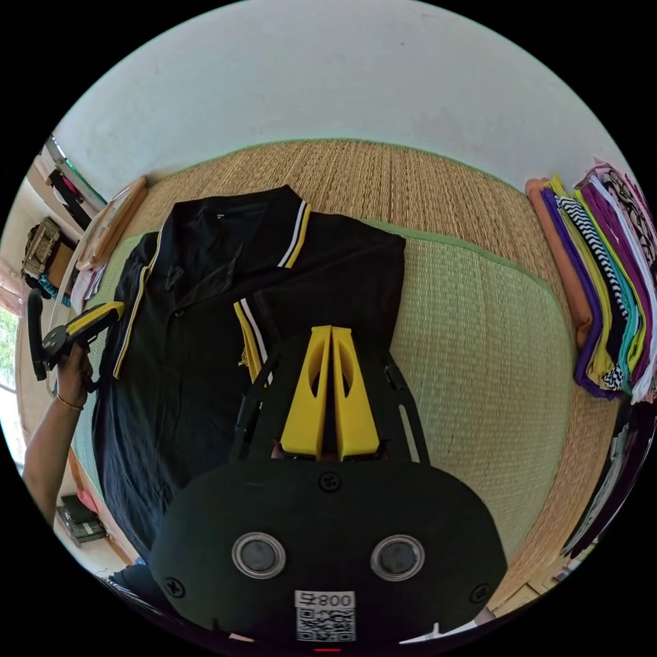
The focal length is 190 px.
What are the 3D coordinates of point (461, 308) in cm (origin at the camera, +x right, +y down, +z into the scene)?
(14.4, -2.9, 17.9)

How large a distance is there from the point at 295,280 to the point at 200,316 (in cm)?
12.5

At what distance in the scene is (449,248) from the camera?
0.197m

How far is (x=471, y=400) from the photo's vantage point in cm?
15.8

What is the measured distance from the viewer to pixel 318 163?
0.256 metres

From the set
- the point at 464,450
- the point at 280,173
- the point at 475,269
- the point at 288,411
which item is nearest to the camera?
the point at 288,411

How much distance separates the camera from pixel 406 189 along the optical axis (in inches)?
8.98

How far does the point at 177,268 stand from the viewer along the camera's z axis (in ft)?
0.714

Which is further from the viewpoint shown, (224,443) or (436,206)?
(436,206)

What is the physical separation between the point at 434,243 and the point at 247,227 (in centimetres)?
24.2

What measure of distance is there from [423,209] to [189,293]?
33.9cm

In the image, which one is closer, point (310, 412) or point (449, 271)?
point (310, 412)

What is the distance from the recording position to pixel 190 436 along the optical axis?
0.172 m

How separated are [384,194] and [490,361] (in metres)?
0.258

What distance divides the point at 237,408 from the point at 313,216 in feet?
0.787

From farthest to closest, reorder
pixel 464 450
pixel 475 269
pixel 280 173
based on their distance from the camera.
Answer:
pixel 280 173
pixel 475 269
pixel 464 450

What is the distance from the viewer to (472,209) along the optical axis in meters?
0.215

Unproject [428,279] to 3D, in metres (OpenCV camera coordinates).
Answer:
(0.108, -0.060, 0.190)

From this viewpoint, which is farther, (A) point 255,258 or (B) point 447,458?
(A) point 255,258

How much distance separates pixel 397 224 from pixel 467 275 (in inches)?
4.21

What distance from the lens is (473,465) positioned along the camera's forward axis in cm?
14.0

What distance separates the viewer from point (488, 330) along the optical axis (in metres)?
0.171

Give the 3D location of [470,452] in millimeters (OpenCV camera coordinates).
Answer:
(146, 122, 144)
